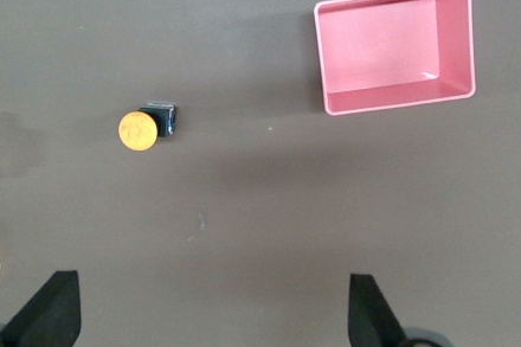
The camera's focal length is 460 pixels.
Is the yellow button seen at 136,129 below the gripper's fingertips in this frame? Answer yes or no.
No.
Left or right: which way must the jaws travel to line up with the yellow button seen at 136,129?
Hmm, left.
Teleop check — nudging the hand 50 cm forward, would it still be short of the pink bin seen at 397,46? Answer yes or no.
no
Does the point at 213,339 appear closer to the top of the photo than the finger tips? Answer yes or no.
No.
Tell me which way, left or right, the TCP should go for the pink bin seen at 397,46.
Looks like right.
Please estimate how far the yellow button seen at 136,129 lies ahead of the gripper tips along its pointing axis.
25.6 cm in the pointing direction.
